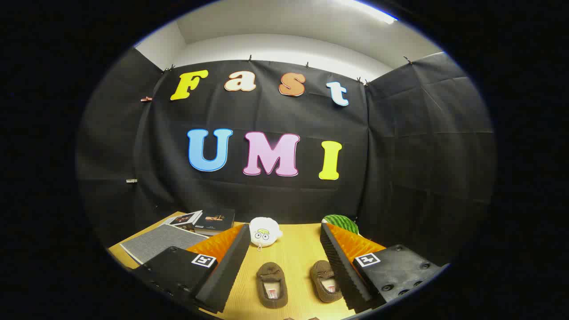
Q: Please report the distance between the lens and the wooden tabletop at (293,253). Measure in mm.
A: 493 millimetres
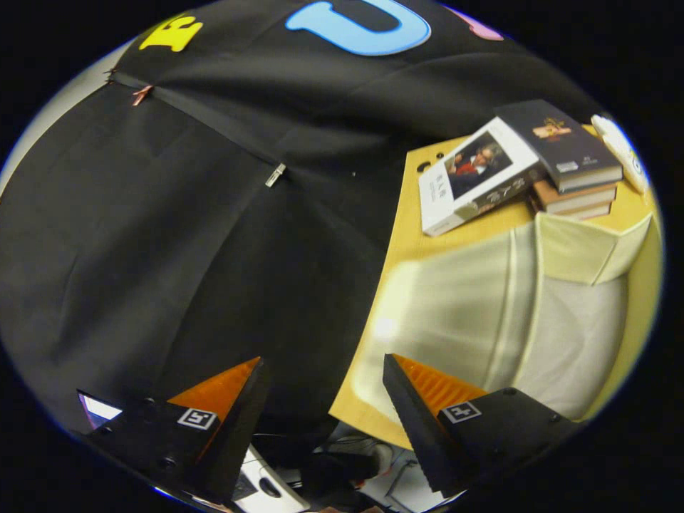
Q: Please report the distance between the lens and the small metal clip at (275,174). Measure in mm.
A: 746 millimetres
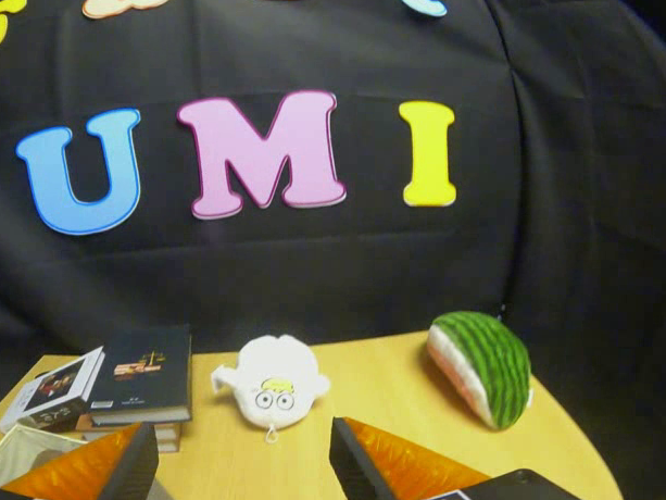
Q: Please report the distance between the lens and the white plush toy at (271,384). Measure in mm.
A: 507 millimetres
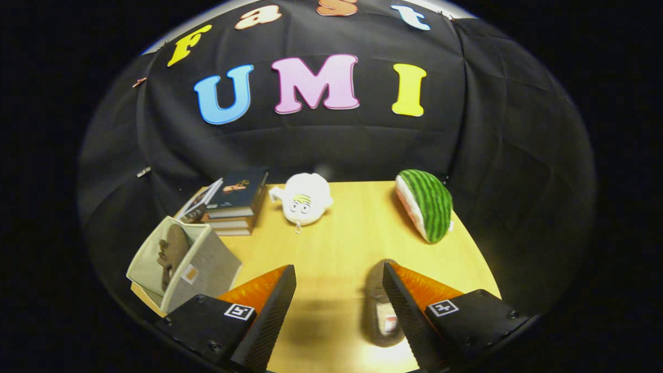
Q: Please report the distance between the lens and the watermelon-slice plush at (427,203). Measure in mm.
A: 411 millimetres
